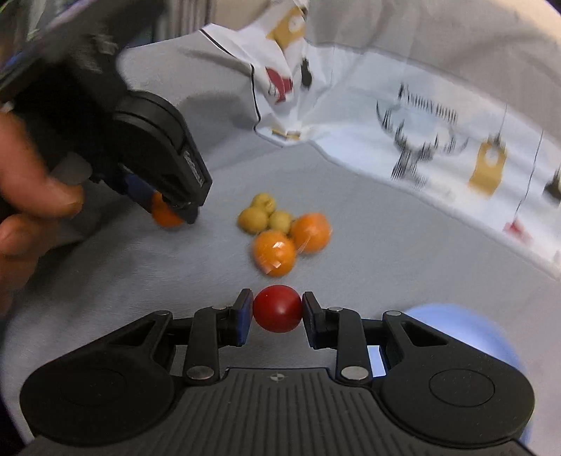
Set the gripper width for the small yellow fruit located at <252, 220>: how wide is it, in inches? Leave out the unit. 1.2
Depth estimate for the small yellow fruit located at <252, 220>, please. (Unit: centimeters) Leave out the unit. 26.0
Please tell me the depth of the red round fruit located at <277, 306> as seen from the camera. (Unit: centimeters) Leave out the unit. 12.7
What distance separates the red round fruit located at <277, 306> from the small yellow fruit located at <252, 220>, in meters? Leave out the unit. 0.144
